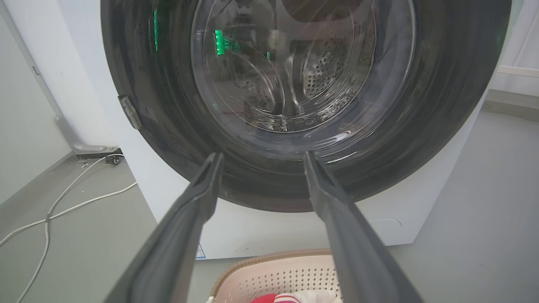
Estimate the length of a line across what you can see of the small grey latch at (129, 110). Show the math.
Actual size: about 4.7 cm
Opposite edges: (122, 96), (139, 129)
Size in pixels = sqrt((139 - 122)^2 + (129 - 96)^2) = 37 px
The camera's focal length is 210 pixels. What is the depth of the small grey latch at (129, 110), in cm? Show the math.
Distance = focal length * actual size / size in pixels = 210 * 4.7 / 37 = 26.7 cm
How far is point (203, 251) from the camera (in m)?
0.50
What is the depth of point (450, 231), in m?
0.56
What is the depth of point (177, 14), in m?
0.24
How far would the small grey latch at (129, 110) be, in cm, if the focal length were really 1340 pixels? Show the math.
Distance = focal length * actual size / size in pixels = 1340 * 4.7 / 37 = 170.2 cm
